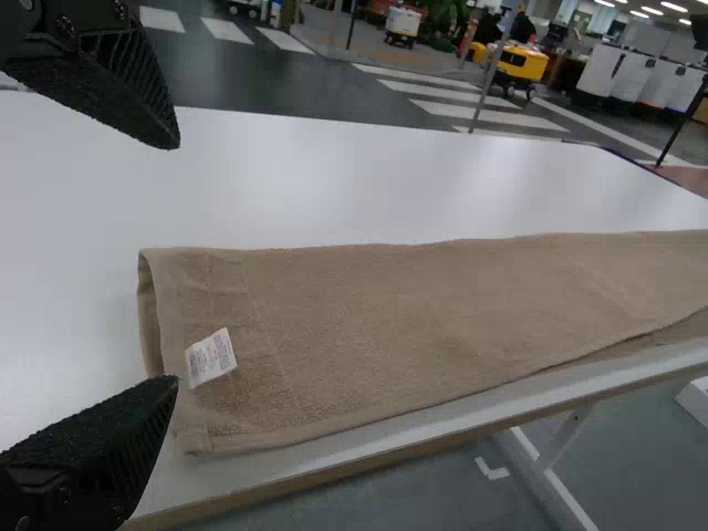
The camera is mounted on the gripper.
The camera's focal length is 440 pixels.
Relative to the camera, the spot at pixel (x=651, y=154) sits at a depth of 222.3 in.
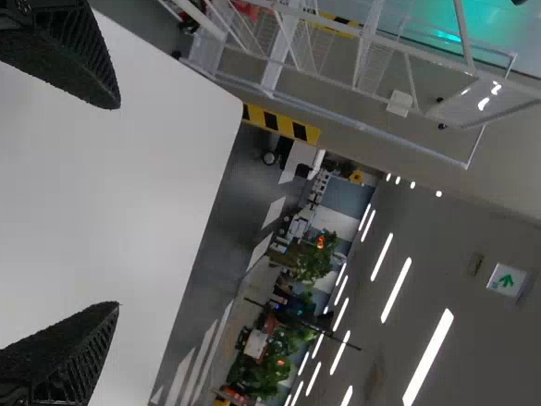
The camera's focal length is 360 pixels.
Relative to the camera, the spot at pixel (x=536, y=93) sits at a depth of 39.0 in.
